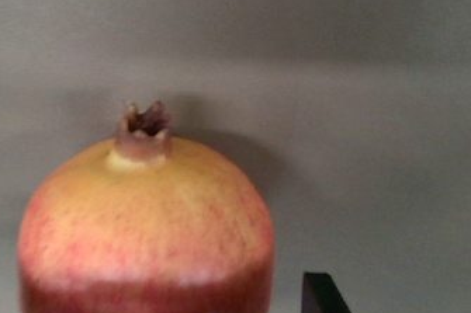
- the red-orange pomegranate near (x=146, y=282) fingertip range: 0.039m.
